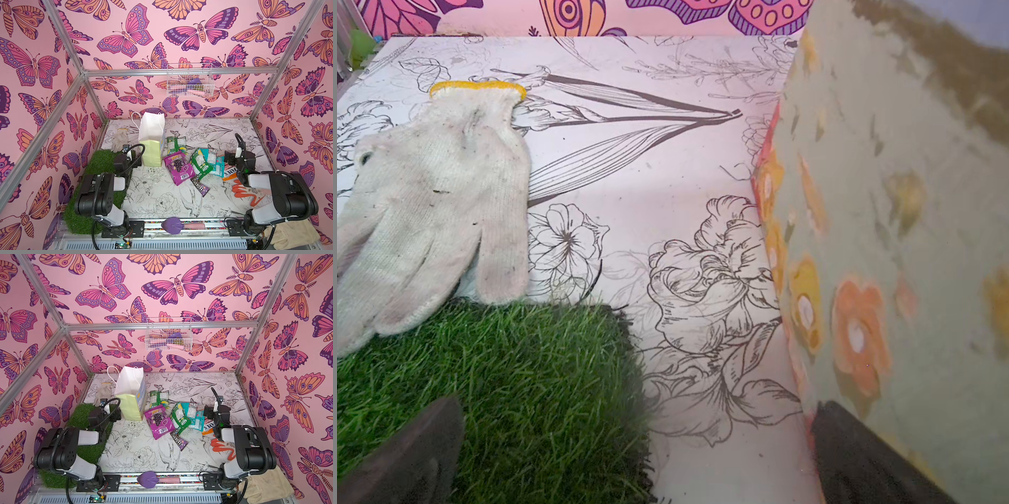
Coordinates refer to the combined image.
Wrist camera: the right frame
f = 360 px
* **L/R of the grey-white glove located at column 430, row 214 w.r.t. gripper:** Left
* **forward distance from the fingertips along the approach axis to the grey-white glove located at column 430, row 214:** 0.133m
